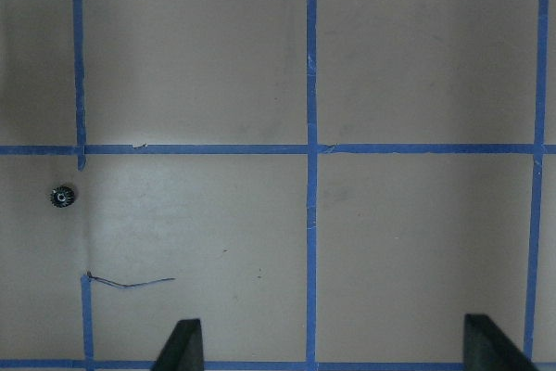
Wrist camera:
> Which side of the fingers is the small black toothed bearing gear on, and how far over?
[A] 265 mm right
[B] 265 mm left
B
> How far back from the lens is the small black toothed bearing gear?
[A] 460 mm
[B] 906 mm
A
